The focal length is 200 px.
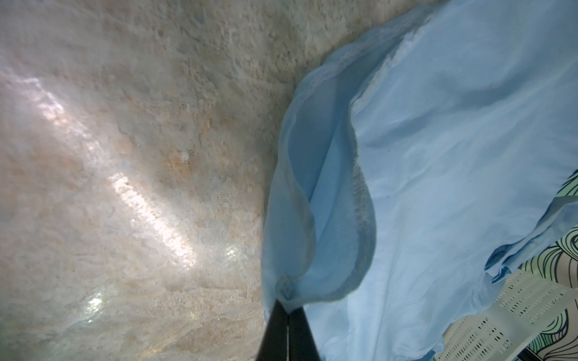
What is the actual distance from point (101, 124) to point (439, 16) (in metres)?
0.171

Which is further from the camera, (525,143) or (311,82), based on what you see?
(525,143)

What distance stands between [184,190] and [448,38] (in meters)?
0.169

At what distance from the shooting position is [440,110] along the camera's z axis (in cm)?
14.1

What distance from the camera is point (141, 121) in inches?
3.31

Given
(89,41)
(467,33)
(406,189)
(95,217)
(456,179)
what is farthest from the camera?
(456,179)

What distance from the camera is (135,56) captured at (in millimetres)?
75

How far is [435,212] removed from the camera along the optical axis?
209 mm

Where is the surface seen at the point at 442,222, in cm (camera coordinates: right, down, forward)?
(17.5, 4.0, 22.5)

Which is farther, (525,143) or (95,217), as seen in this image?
(525,143)

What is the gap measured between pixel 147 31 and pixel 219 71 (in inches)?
1.04

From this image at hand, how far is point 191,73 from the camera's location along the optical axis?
84 millimetres

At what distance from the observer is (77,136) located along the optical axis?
7.8 centimetres

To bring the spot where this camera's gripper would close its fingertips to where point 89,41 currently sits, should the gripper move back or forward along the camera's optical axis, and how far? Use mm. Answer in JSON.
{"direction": "back", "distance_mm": 25}

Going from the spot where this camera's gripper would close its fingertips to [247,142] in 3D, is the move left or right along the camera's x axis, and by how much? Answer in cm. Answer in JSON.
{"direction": "left", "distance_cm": 1.9}

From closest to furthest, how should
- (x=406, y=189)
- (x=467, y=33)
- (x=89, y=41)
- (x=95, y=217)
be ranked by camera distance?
(x=89, y=41) → (x=95, y=217) → (x=467, y=33) → (x=406, y=189)

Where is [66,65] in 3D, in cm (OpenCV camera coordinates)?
(-7.5, -3.8, 6.9)

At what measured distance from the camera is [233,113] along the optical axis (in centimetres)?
9.7

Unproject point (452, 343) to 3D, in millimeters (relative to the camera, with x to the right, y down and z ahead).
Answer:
(395, 350, 475)

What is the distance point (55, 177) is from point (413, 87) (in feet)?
0.604

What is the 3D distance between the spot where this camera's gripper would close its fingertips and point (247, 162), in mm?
67

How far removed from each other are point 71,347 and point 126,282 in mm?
49

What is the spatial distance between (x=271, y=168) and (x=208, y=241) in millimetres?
57

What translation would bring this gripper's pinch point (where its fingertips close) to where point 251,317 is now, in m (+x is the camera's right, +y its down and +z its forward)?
(-0.028, 0.056, 0.079)

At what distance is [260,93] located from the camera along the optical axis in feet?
0.322

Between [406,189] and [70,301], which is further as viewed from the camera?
[406,189]

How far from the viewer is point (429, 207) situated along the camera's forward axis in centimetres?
19.9
